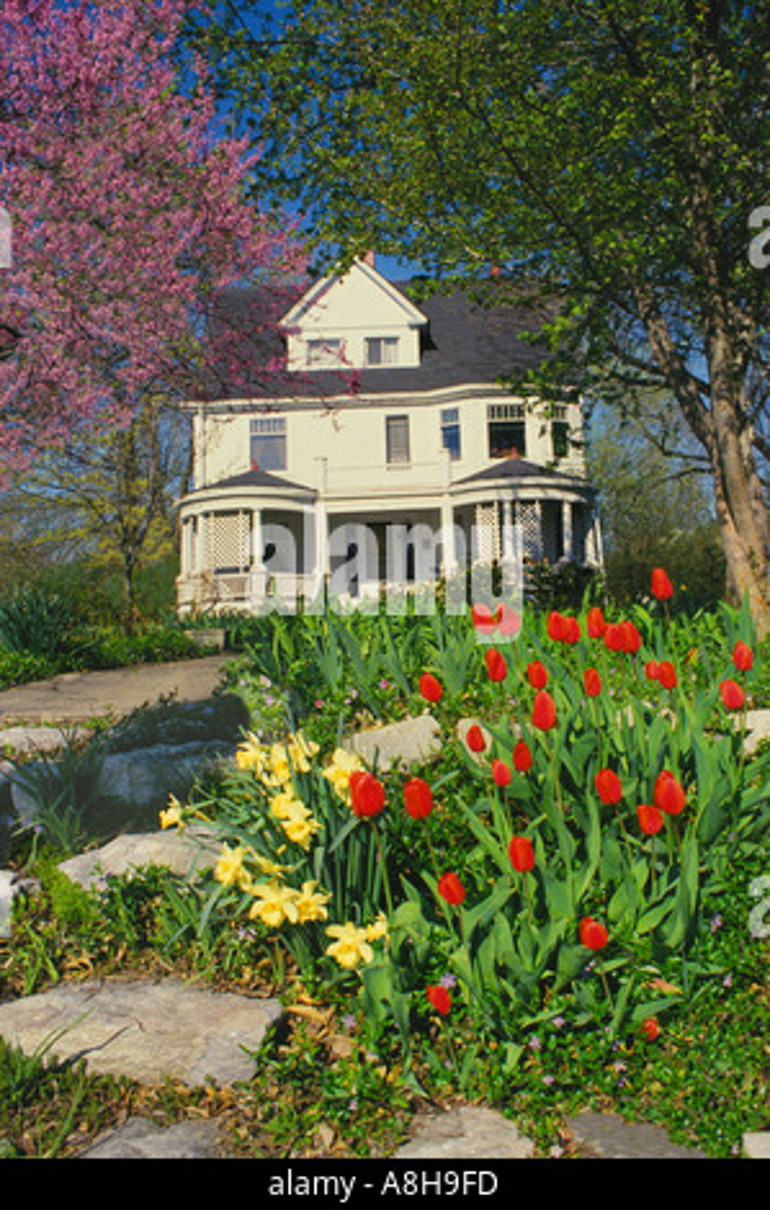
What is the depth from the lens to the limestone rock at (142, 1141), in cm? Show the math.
Opposite edges: (78, 1155), (222, 1154)
Actual span across the view ≈ 36.5 cm
Span in the image = √((222 - 78)² + (1155 - 1154)²) = 144 px
Focal length ≈ 910 px
Distance from the camera = focal length × actual span / span in the image = 910 × 36.5 / 144 = 230.7 cm
